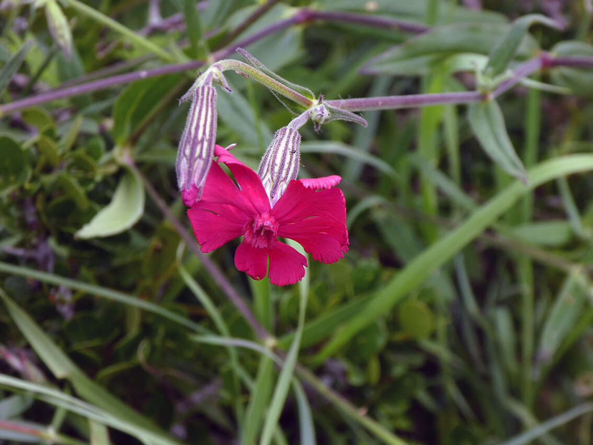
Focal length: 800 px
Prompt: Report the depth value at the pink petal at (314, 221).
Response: That's 13.2 cm.

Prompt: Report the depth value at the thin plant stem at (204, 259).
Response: That's 17.9 cm.

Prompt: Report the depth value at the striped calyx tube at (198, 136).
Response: That's 13.0 cm.

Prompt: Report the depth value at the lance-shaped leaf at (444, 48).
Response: That's 19.3 cm.

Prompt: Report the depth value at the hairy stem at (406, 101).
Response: That's 15.7 cm.

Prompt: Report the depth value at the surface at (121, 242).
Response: That's 17.9 cm.

